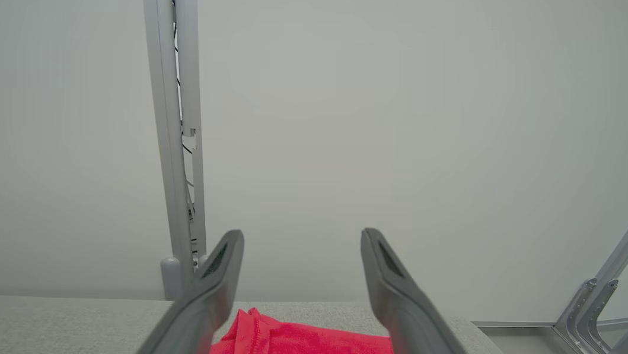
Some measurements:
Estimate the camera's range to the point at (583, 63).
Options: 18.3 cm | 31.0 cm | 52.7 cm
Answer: 52.7 cm
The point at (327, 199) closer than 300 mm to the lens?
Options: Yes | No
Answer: No
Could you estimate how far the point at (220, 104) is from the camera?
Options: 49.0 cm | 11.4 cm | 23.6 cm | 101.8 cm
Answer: 49.0 cm
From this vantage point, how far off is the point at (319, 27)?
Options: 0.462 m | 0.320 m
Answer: 0.462 m
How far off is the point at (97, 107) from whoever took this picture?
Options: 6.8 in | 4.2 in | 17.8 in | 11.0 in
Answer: 17.8 in
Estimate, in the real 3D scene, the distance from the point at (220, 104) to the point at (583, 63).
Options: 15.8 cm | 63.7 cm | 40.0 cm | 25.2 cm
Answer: 63.7 cm
